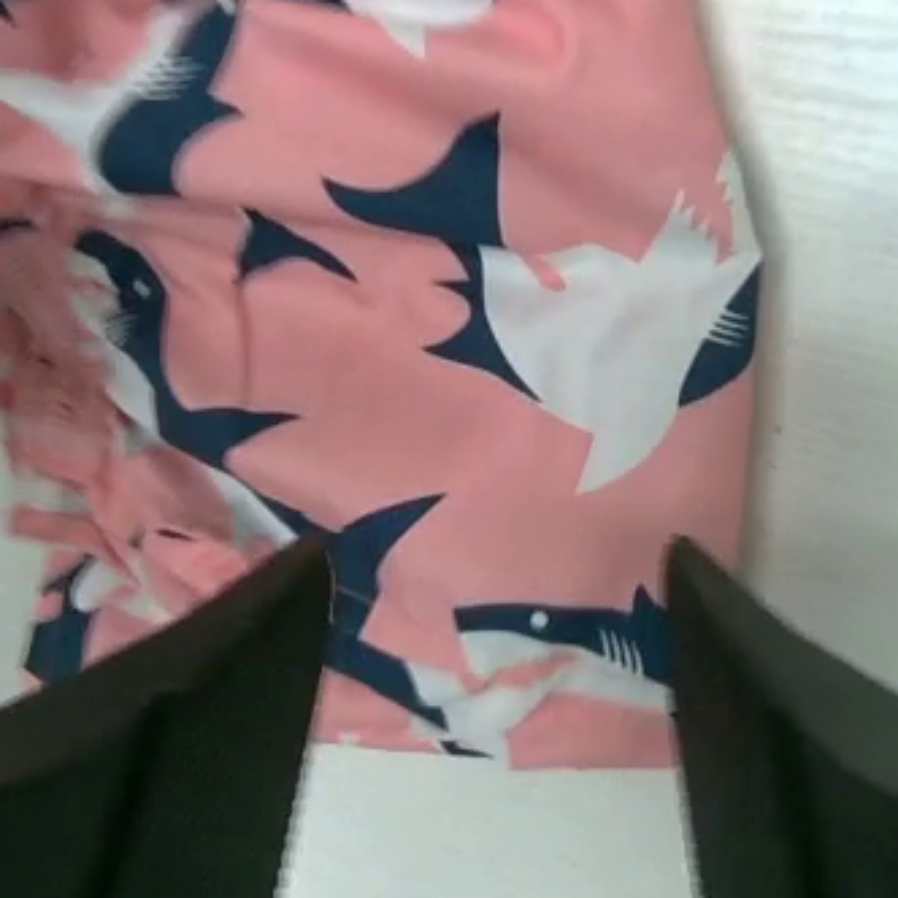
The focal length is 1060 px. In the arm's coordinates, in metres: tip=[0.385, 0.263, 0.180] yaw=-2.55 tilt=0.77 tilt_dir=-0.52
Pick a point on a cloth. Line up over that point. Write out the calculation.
Cloth: at (317, 182)
Where the gripper would land: (721, 405)
Offset right in the image ≈ -0.101 m
Offset up in the image ≈ 0.054 m
Image right, in the arm's axes = (cos(yaw), sin(yaw)) = (cos(-2.55), sin(-2.55)) = (-0.830, -0.558)
Image up, in the arm's axes = (-sin(yaw), cos(yaw)) = (0.558, -0.830)
Move = offset right × image right + offset up × image up = -0.101 × (-0.830, -0.558) + 0.054 × (0.558, -0.830) = (0.114, 0.012) m
Target = tip + move = (0.385, 0.263) + (0.114, 0.012) = (0.499, 0.275) m
Distance to move = √(0.114² + 0.012²) = 0.115 m
Lined up already (within 0.02 m)? 0.115 ≥ 0.02, so no
